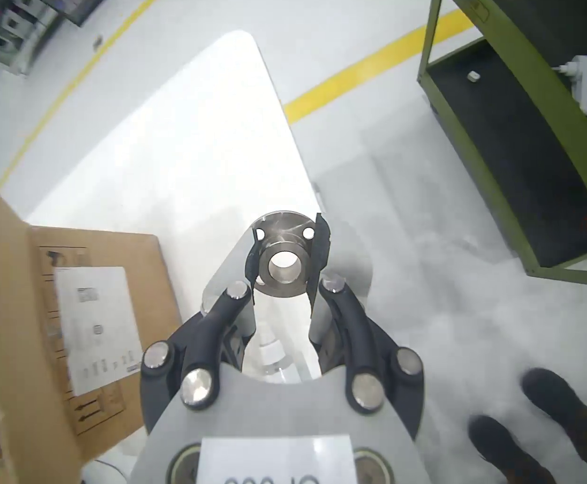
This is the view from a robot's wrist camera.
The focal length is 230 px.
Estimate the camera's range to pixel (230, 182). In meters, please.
0.31 m
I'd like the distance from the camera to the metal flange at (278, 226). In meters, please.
0.13 m
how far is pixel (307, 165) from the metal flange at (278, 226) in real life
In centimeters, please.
83 cm
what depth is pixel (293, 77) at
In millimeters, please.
942 mm
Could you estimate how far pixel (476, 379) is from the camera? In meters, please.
0.69 m
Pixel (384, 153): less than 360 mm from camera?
Nope
